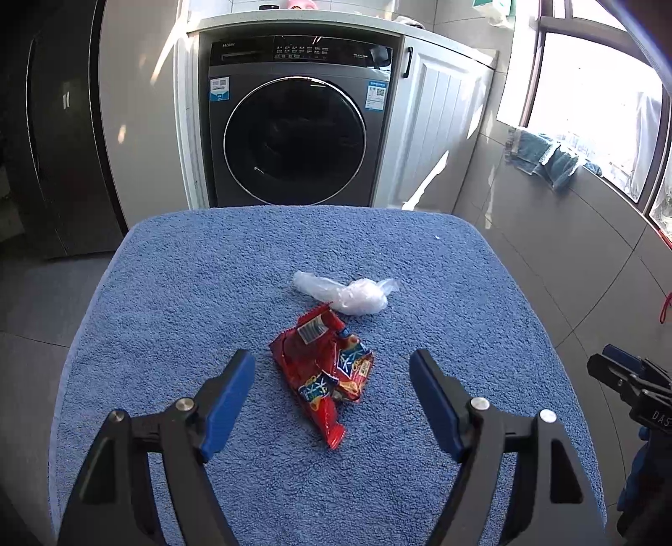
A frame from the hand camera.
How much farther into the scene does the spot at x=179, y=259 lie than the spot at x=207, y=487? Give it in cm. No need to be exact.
24
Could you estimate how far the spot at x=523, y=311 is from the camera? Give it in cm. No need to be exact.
28
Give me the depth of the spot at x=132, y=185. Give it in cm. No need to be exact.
68
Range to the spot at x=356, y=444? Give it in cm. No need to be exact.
16
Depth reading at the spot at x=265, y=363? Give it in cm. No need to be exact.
21
